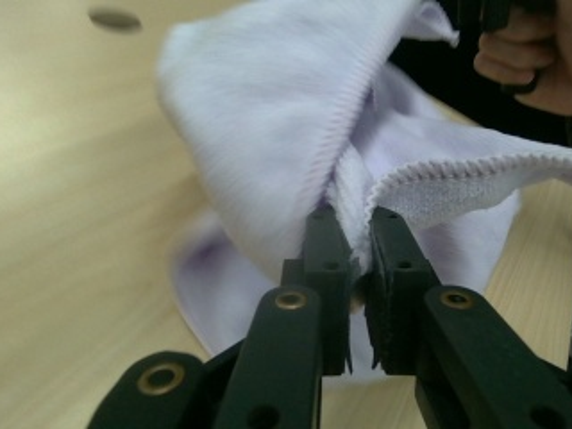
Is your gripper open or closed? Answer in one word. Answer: Closed
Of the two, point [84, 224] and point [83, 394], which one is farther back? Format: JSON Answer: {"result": "point [84, 224]"}
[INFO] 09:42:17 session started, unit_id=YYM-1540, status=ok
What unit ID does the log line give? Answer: The unit ID is YYM-1540.
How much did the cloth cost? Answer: I can't tell the cloth's price from a photo.
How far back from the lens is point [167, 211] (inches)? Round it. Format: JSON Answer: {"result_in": 11}
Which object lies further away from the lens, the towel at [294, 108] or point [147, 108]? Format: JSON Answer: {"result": "point [147, 108]"}
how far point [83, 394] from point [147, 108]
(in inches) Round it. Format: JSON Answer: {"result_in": 9}
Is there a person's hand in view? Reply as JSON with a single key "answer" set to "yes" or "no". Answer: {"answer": "yes"}
